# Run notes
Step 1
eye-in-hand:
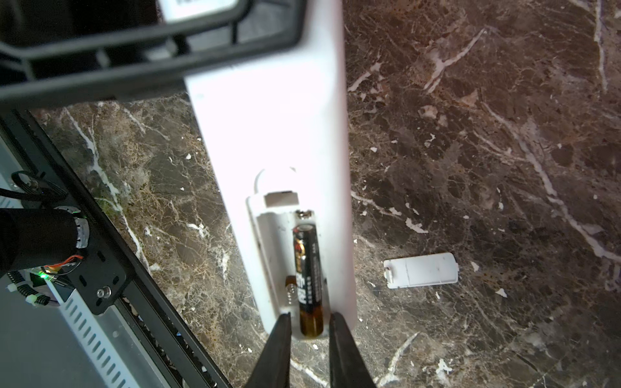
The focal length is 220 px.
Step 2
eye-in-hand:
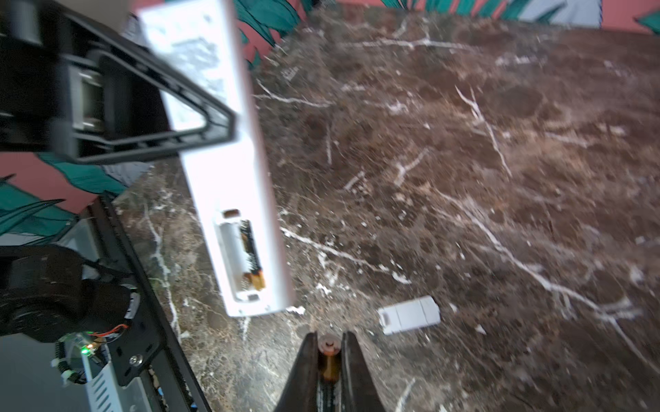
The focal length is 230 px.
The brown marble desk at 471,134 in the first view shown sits 20 centimeters from the camera.
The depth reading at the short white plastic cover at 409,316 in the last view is 25 centimeters.
